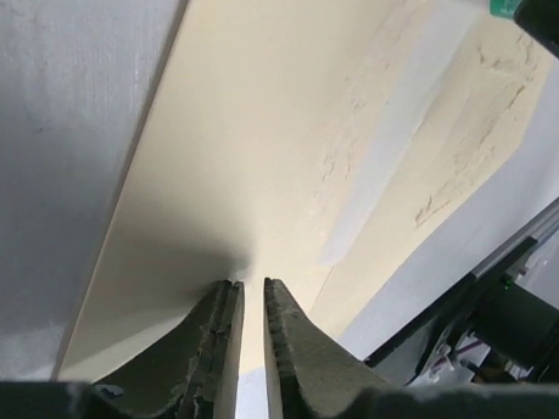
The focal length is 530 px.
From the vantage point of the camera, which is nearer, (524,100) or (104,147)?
(104,147)

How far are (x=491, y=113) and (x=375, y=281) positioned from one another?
98 millimetres

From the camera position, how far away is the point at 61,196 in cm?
10.1

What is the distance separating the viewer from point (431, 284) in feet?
1.207

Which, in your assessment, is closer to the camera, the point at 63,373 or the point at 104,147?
the point at 104,147

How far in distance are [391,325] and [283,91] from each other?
0.245m

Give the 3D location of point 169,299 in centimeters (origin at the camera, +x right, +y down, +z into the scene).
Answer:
(-2.9, 2.5, 14.4)

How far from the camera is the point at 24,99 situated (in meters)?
0.086

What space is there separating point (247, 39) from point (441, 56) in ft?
0.312

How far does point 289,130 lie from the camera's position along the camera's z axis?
0.144 meters

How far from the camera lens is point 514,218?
0.455 m

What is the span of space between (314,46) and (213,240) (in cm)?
5.7

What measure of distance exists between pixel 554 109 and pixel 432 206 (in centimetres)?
14.4

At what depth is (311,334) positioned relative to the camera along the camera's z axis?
0.329 ft

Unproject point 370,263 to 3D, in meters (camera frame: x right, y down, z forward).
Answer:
(0.043, 0.026, 0.248)

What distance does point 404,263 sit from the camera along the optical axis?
0.293 meters

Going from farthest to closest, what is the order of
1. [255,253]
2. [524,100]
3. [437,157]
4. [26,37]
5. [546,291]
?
[546,291], [524,100], [437,157], [255,253], [26,37]

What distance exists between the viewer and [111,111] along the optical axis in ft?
0.328

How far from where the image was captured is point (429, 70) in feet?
0.605

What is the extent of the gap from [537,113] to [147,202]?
11.12 inches

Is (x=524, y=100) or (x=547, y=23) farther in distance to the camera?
(x=524, y=100)

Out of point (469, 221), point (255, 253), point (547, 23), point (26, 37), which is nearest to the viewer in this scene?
point (26, 37)

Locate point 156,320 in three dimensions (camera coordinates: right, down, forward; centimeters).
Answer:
(-3.3, 3.1, 14.5)
